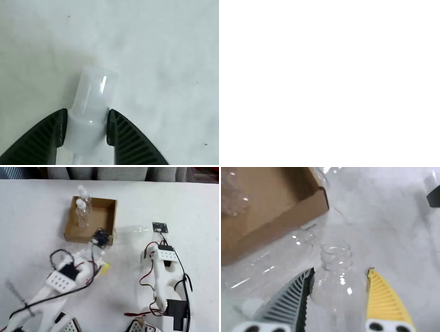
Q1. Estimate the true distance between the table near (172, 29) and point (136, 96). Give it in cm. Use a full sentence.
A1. distance from the table near (172, 29) to point (136, 96) is roughly 4.2 cm

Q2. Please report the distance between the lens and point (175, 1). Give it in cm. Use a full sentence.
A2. The range from the camera to point (175, 1) is 12.9 cm.

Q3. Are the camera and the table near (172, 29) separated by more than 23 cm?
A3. no

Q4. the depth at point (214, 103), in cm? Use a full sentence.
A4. The estimated depth of point (214, 103) from the camera is 14.2 cm.

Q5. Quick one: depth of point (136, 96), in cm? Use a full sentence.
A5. The z-distance from the camera to point (136, 96) is 14.0 cm.

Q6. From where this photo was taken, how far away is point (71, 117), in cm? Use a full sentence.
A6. From the lens, point (71, 117) is about 13.0 cm away.

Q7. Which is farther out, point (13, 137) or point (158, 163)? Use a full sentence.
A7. Of point (13, 137) and point (158, 163), the one with the larger depth is point (13, 137).

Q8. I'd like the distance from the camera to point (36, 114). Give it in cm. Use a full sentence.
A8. The image puts point (36, 114) at a depth of 14.0 cm.

